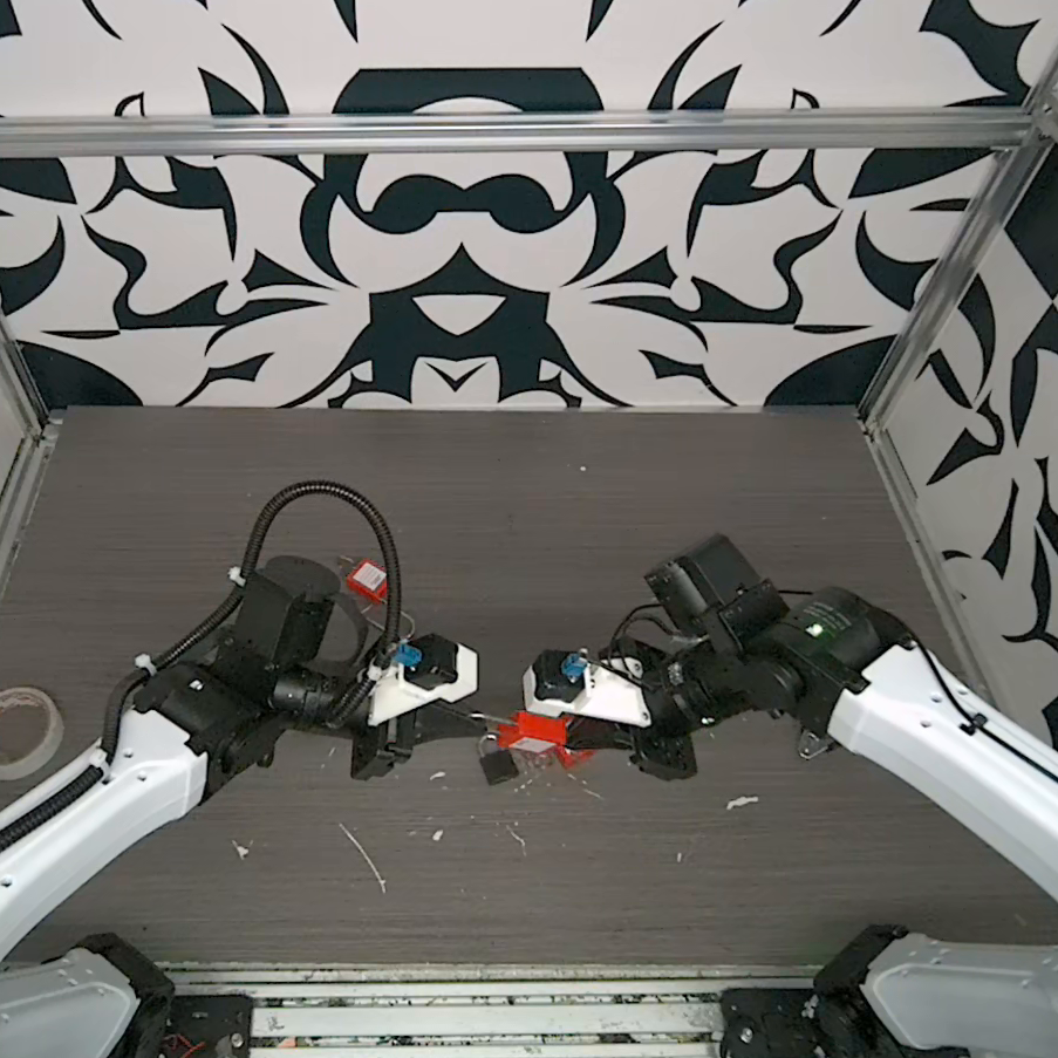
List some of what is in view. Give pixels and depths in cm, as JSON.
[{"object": "tape roll", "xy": [54, 725], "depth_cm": 92.7}, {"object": "aluminium cage frame", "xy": [1035, 123], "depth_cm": 93.9}]
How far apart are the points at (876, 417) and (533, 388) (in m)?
0.497
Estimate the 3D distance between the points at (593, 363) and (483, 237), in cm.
26.5
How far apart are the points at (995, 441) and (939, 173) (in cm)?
31.7
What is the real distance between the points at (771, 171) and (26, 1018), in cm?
106.1
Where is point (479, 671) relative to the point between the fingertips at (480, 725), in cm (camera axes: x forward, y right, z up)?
-8.9, -0.7, 6.1
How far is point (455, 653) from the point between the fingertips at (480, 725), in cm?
12.4
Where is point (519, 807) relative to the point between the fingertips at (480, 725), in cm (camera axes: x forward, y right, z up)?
16.3, 5.0, -12.3
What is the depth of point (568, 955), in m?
0.802
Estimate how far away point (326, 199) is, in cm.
104.1
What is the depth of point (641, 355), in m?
1.230
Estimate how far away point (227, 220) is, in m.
1.066
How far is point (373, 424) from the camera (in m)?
1.268
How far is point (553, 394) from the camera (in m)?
1.278
